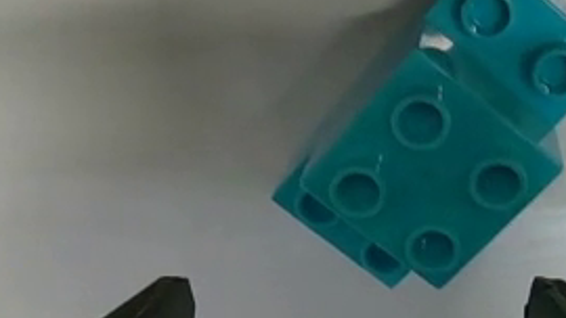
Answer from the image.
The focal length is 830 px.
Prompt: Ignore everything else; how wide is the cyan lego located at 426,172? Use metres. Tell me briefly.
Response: 0.030 metres

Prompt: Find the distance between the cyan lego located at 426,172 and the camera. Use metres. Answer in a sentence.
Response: I'd say 0.135 metres.

